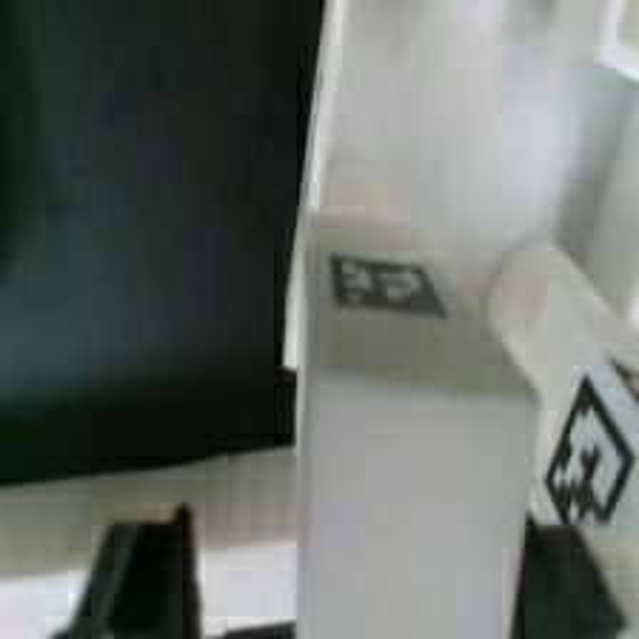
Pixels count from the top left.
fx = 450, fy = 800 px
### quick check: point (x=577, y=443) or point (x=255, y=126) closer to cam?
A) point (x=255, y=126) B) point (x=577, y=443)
B

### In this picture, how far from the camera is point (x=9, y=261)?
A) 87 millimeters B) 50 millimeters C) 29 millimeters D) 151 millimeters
D

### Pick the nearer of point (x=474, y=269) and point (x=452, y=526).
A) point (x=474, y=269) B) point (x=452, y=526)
B

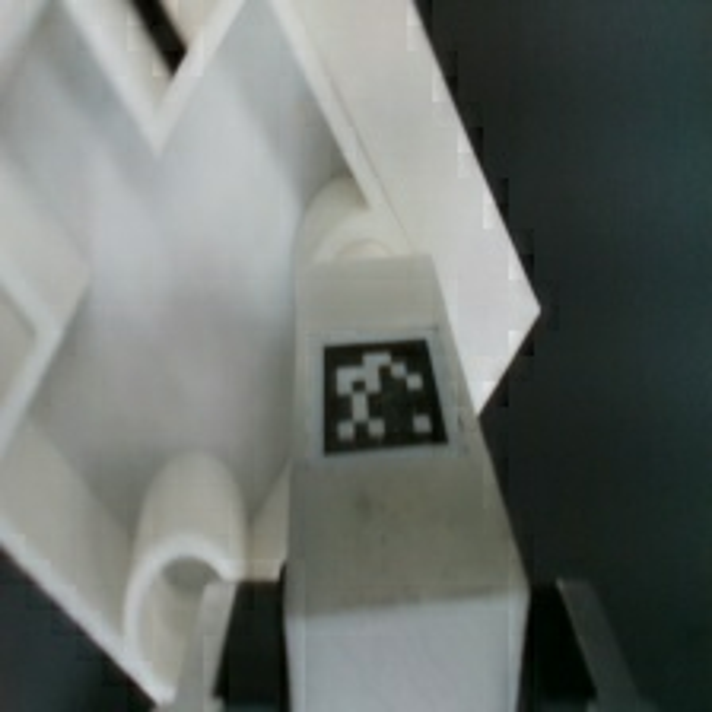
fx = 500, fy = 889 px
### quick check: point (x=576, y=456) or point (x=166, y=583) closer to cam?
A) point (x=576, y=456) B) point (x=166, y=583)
B

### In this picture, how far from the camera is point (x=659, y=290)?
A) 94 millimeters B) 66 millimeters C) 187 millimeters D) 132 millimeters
C

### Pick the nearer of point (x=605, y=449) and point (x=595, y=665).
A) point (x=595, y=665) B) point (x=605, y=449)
A

